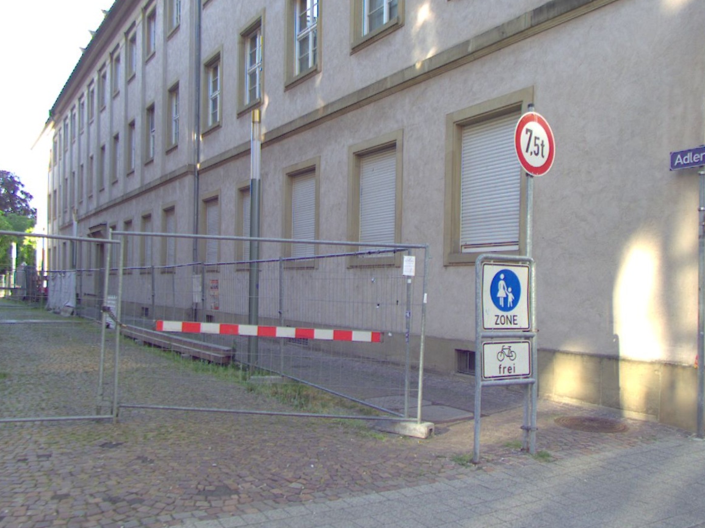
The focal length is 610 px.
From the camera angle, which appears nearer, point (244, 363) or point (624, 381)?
point (624, 381)

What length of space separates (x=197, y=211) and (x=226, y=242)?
8.29 feet

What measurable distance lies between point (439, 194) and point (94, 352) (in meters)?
7.33

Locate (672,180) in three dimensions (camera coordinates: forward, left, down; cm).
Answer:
(729, -359, -89)

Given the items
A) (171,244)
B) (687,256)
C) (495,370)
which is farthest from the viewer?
(171,244)

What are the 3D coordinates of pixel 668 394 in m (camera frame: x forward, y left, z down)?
(7.16, -3.53, 1.42)

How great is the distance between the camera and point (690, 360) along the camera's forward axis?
277 inches

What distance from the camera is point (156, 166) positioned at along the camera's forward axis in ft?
73.0

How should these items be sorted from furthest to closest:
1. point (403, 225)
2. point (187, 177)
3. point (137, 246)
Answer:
point (137, 246), point (187, 177), point (403, 225)

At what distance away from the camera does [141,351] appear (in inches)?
486

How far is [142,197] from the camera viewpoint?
23.8 m

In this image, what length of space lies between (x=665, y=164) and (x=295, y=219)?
8809 mm

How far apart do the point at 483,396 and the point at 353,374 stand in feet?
8.26

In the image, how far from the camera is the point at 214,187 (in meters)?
18.4

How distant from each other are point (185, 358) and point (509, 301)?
811 centimetres

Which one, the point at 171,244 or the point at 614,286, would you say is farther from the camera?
the point at 171,244

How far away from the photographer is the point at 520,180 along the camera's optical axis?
30.3ft

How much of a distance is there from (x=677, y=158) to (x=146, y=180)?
2073 centimetres

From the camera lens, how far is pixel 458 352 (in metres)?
9.87

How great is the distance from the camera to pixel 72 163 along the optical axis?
1474 inches

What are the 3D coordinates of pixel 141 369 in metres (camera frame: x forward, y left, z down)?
(9.75, 3.52, 1.69)

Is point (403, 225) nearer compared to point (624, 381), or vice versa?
point (624, 381)

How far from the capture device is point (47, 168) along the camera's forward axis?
47234 millimetres
